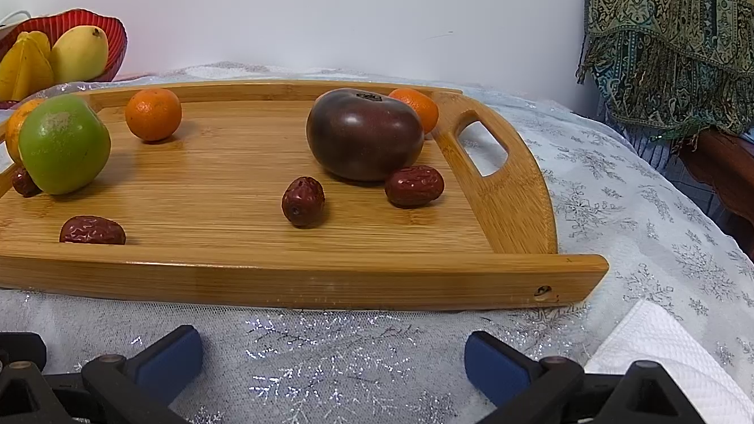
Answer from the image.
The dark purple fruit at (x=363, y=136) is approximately 0.064 meters in width.
